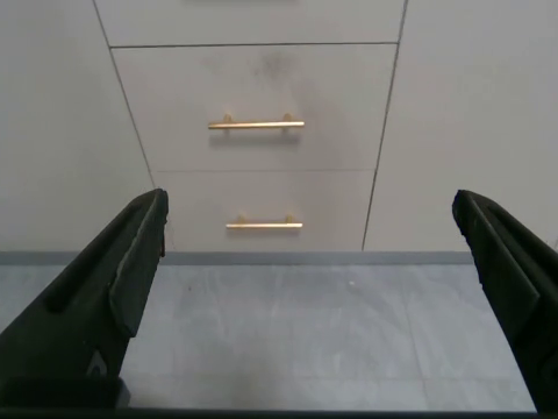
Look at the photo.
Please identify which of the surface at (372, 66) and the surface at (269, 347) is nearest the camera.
The surface at (372, 66) is closest.
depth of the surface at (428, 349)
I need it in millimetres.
Close to 779 mm.
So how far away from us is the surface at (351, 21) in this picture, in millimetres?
I'd say 539 mm.
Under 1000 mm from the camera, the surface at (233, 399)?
yep
